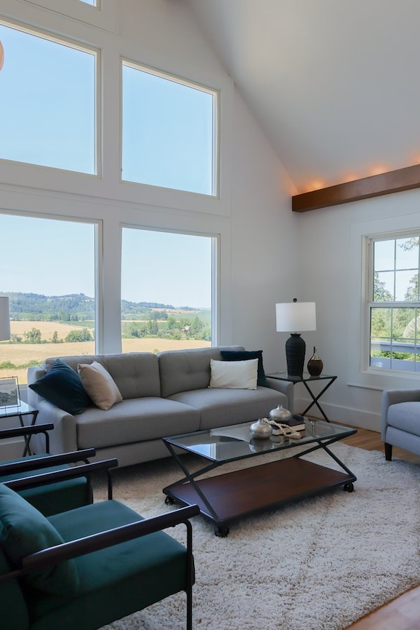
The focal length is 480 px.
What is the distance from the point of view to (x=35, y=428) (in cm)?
271

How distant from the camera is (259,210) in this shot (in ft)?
18.7

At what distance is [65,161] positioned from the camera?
14.2 feet

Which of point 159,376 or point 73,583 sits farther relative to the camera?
point 159,376

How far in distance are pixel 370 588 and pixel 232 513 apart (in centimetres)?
87

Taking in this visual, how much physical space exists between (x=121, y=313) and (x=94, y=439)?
63.9 inches

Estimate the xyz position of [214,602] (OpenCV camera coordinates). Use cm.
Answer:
(2, 128, 210)

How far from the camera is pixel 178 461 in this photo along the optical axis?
118 inches

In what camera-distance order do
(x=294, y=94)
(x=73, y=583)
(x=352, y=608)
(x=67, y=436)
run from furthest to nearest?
1. (x=294, y=94)
2. (x=67, y=436)
3. (x=352, y=608)
4. (x=73, y=583)

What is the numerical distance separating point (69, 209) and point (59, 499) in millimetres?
2778

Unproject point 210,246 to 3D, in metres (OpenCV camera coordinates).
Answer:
(0.00, -0.76, 5.39)

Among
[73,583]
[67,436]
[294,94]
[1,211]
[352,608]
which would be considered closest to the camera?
[73,583]

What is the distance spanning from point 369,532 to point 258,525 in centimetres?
65

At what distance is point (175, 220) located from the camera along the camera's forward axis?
5011mm

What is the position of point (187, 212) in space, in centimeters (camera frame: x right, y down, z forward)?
(-24, -108, 509)

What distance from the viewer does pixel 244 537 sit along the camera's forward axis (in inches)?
107

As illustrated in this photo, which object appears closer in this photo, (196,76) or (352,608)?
(352,608)

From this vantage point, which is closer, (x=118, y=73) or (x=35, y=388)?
(x=35, y=388)

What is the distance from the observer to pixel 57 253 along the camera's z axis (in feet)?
14.2

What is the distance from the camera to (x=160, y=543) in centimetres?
179

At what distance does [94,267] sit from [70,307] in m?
0.44

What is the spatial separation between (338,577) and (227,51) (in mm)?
4973

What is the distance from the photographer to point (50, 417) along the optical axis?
11.1 ft
